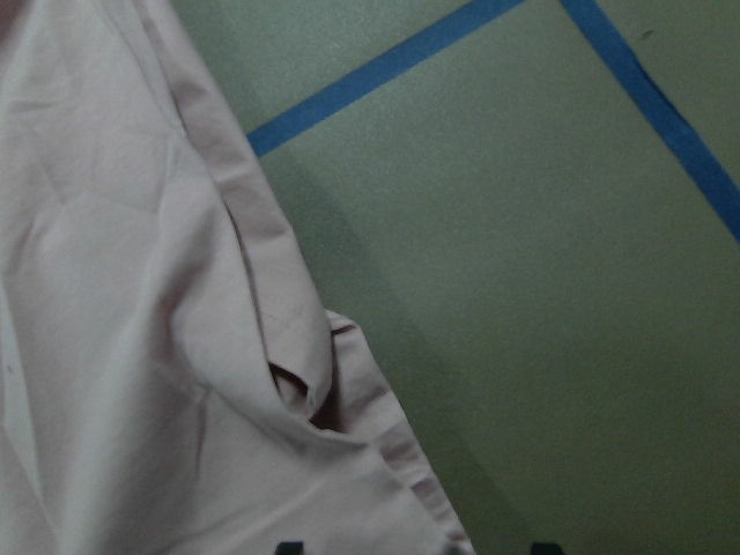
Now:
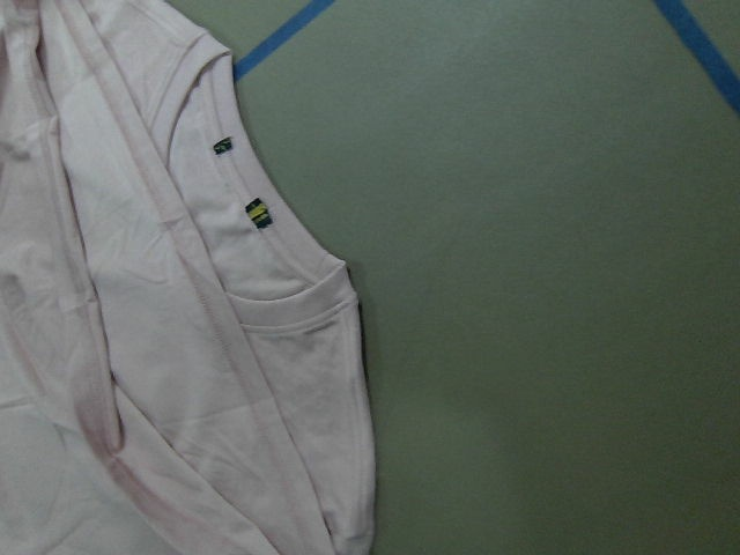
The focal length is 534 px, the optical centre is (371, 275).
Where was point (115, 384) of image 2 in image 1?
out of view
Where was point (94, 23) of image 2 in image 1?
out of view
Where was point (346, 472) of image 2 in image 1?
out of view
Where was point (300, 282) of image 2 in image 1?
out of view
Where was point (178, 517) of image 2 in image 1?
out of view
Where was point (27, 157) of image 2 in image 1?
out of view
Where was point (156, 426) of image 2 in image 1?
out of view
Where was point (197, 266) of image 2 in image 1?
out of view
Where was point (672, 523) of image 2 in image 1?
out of view
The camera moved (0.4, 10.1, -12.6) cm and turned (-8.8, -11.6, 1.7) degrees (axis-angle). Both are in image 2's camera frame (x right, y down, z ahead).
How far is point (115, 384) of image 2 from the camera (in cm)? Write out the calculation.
In image 1: out of view, so can't triangulate
Depth by eye ≈ 36.0 cm
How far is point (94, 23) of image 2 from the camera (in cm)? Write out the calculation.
In image 1: out of view, so can't triangulate
Depth by eye ≈ 36.9 cm
